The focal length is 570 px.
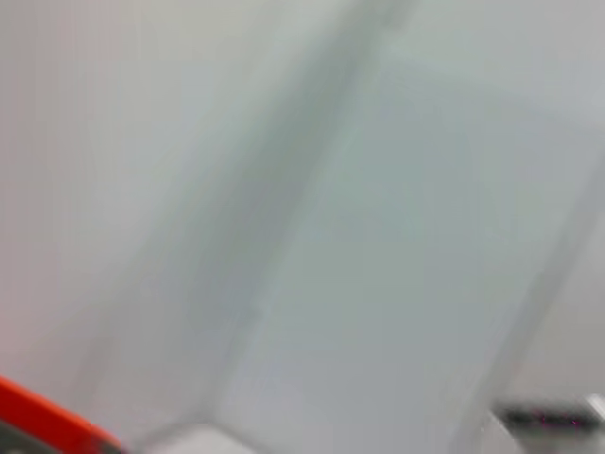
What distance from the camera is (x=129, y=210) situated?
20.03 inches

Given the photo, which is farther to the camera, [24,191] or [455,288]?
[455,288]

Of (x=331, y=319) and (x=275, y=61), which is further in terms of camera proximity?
(x=331, y=319)

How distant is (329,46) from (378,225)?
0.927ft

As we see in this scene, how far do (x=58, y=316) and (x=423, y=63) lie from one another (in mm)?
653

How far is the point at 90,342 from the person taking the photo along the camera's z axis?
0.534 metres

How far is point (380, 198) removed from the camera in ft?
2.928

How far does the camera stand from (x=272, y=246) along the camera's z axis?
861 mm

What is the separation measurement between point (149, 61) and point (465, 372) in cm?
63.2

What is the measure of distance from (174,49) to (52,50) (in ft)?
0.401

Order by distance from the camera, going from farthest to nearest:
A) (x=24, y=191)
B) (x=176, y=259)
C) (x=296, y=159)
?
(x=296, y=159), (x=176, y=259), (x=24, y=191)

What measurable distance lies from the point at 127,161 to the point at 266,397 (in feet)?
1.812

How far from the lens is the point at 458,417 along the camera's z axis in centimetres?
84.8

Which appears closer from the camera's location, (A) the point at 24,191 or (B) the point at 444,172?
(A) the point at 24,191

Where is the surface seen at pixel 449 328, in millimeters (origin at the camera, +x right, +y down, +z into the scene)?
(228, 145, 858)

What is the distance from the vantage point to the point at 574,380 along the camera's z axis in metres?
0.814

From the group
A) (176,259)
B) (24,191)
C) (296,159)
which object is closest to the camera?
(24,191)

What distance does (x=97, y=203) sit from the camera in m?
0.468

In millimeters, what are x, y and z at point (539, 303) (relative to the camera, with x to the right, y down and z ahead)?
(347, 103, 830)

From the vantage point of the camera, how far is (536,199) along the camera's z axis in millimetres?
838

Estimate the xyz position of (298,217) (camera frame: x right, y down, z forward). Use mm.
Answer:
(4, -22, 903)

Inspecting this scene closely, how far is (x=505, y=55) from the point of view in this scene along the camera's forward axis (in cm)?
86.0

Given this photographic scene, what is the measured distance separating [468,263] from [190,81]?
51.8 cm
